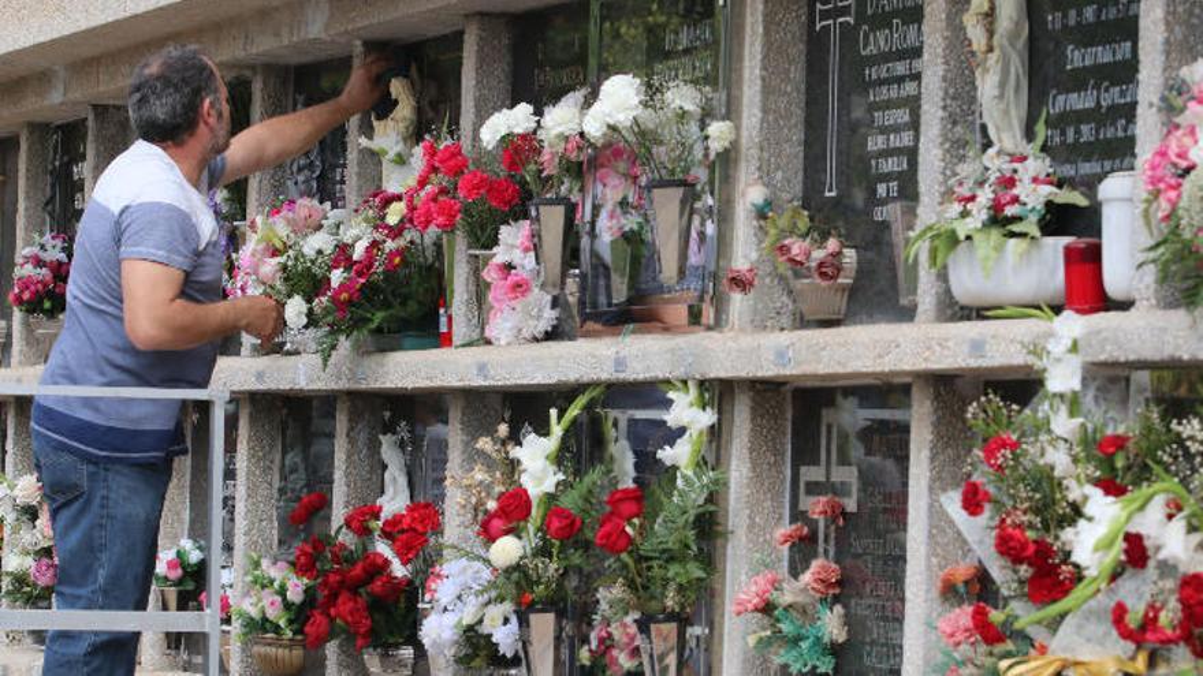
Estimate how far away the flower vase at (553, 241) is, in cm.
979.7
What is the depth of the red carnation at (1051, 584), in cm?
714.9
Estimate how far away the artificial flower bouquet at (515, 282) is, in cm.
1002.8
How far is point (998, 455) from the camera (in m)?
7.326
